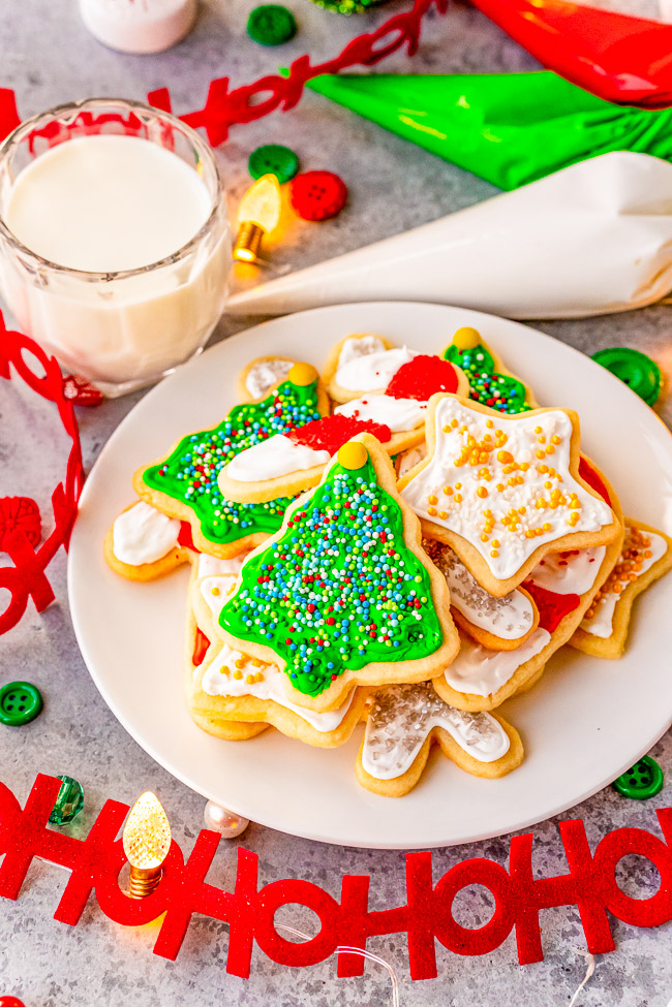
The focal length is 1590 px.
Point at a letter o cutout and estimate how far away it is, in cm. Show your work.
Location: (493, 924)
Opposite edges: (465, 953), (483, 857)
Size in pixels = √((483 - 465)² + (953 - 857)²) = 98 px
Real size ≈ 3.2 cm
Distance = focal length × real size / size in pixels = 1590 × 3.2 / 98 = 51.9 cm
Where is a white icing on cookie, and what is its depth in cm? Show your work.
Location: (504, 483)
Opposite edges: (433, 454), (611, 523)
Size in pixels = √((611 - 433)² + (523 - 454)²) = 191 px
Real size ≈ 6.3 cm
Distance = focal length × real size / size in pixels = 1590 × 6.3 / 191 = 52.4 cm
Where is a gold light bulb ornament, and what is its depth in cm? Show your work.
Location: (146, 844)
Opposite edges: (143, 898), (149, 791)
Size in pixels = √((149 - 143)² + (898 - 791)²) = 107 px
Real size ≈ 3.5 cm
Distance = focal length × real size / size in pixels = 1590 × 3.5 / 107 = 52.0 cm
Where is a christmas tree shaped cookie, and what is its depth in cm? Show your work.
Location: (344, 589)
Opposite edges: (319, 709), (373, 438)
Size in pixels = √((373 - 319)² + (709 - 438)²) = 276 px
Real size ≈ 8.8 cm
Distance = focal length × real size / size in pixels = 1590 × 8.8 / 276 = 50.7 cm
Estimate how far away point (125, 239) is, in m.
0.583
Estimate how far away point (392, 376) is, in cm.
57.4
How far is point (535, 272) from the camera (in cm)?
63.3
